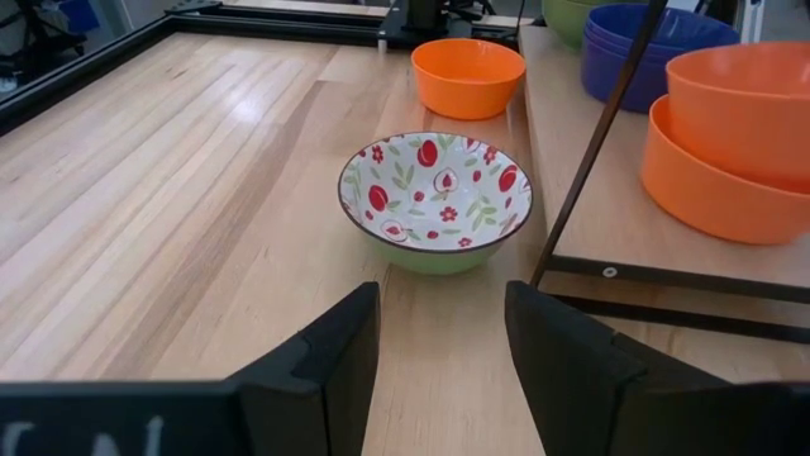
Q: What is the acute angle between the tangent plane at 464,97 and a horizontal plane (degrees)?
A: 78 degrees
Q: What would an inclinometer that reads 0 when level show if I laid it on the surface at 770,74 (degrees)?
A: 54 degrees
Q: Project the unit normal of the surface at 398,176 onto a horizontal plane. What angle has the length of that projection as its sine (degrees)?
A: 63 degrees
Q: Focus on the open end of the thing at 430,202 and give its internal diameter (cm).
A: 11.1 centimeters
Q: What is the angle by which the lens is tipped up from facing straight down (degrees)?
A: 47 degrees
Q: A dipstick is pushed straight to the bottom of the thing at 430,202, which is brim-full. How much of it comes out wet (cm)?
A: 4.5 centimeters
